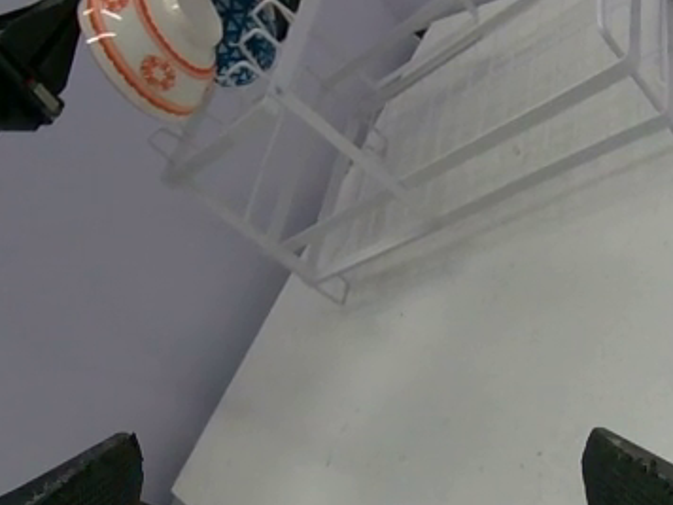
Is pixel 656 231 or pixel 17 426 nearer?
pixel 656 231

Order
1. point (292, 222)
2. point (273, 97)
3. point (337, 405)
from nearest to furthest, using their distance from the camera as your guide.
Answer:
point (273, 97)
point (337, 405)
point (292, 222)

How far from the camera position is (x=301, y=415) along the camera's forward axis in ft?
2.425

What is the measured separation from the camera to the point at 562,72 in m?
0.728

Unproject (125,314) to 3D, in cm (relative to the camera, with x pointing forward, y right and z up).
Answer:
(87.2, -24.4, -7.4)

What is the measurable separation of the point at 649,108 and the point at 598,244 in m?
0.123

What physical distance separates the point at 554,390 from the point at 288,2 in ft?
1.220

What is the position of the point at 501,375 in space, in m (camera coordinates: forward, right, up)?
(0.559, 0.127, -0.094)

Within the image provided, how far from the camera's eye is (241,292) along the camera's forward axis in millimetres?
945

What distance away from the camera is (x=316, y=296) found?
2.815 feet

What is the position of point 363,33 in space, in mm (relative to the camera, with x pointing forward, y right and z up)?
(1034, 38, 291)

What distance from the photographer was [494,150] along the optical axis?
2.419 ft

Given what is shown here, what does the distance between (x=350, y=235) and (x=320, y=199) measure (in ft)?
0.526

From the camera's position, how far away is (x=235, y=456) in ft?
2.604

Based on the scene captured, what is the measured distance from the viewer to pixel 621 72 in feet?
1.634

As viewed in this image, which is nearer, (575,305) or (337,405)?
(575,305)

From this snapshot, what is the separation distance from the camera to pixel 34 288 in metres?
0.821

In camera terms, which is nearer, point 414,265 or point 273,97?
point 273,97

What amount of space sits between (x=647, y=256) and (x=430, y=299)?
21.6 cm

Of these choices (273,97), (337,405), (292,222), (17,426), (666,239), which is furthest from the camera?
(292,222)

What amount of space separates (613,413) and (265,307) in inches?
22.34

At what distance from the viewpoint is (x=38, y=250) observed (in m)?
0.822

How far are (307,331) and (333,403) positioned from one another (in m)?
0.134
